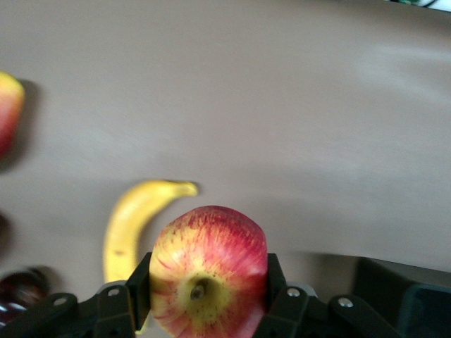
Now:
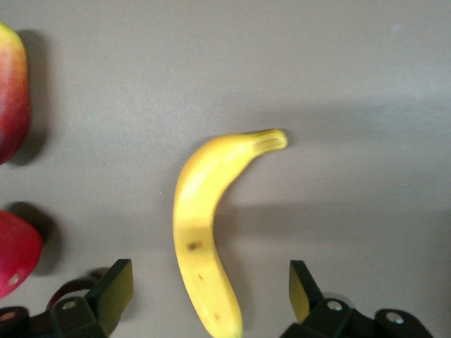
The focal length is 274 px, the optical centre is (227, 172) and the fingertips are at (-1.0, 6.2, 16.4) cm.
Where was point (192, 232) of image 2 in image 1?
[121, 242]
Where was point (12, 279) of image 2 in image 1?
out of view
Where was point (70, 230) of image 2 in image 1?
[21, 233]
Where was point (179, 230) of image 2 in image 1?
[112, 240]
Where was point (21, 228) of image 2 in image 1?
out of view
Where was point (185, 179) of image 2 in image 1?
[122, 205]
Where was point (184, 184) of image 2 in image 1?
[121, 208]
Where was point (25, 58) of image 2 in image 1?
[23, 101]
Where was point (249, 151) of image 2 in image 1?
[171, 193]
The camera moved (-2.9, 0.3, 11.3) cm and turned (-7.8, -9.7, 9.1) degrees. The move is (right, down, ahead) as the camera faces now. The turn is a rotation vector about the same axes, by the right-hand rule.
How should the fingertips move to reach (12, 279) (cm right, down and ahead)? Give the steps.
In image 1: out of view, so can't triangulate
Estimated depth ≈ 22.5 cm
Right of the camera ≈ -17.9 cm
Down from the camera ≈ 9.0 cm
From the fingertips = (right, down, depth) − fingertips = (-17.9, 9.0, 22.5) − (-1.0, 6.2, 16.4) = (-16.9, 2.8, 6.1) cm
Between the fingers? no
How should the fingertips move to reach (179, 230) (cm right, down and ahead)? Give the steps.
In image 1: (112, 240)
Lens distortion: small
With the camera's turn undone = (112, 240) rotated by (7.8, 9.7, -9.1) degrees = (174, 212)
Shift in y = 212 − 230 = -18 px
Pixels from centre = 212 − 172 = 40 px
Depth = (focal length × move down − pixels from centre × move ahead) / shift = (274 × 0.3 − 40 × 11.3) / (-18) = (82.2 − 452) / (-18) = -369.8 / (-18) = 20.5 cm
Right of the camera = (x − centre x) × depth / focal length = (179 − 227) × 20.5 / 274 = -3.6 cm
Down from the camera = (y − centre y) × depth / focal length = (230 − 172) × 20.5 / 274 = 4.3 cm
From the fingertips = (right, down, depth) − fingertips = (-3.6, 4.3, 20.5) − (-1.0, 6.2, 16.4) = (-2.6, -1.9, 4.1) cm
Between the fingers? no
